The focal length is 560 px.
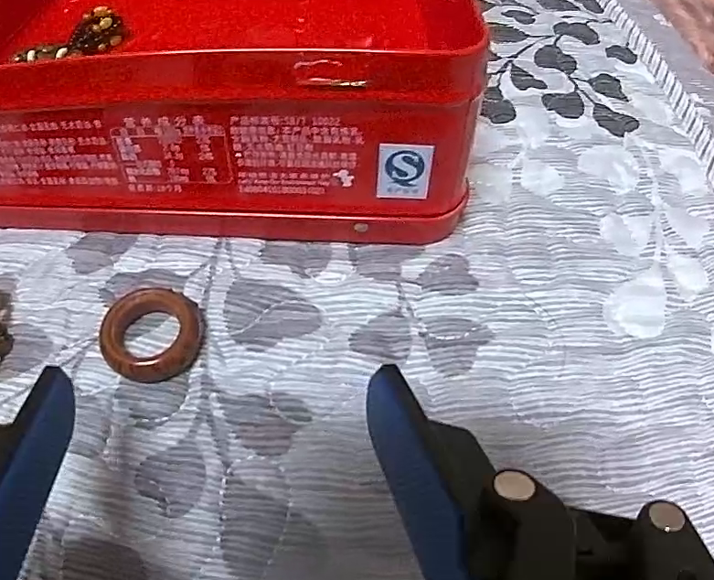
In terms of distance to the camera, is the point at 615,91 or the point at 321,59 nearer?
the point at 321,59

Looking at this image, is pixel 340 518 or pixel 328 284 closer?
pixel 340 518

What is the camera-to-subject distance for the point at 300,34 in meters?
0.261

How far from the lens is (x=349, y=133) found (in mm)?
144

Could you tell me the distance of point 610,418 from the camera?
0.470 ft

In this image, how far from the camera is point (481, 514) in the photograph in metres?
0.080

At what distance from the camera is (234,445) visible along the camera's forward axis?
0.136 meters

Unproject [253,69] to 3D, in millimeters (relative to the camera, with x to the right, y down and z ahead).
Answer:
(-24, -54, 129)

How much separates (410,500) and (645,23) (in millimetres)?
327

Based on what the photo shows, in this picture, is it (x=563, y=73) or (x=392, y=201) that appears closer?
(x=392, y=201)

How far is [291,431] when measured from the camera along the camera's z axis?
0.139 meters

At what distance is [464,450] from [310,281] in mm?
87

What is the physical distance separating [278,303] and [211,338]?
0.022 metres

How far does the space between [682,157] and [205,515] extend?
226mm

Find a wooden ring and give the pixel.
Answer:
[152,339]

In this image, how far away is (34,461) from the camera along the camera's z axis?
85 millimetres

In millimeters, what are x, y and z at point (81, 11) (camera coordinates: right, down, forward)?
(-165, -174, 287)

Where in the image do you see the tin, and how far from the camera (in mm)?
(165, 161), 151 mm

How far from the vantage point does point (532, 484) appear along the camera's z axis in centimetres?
8.4
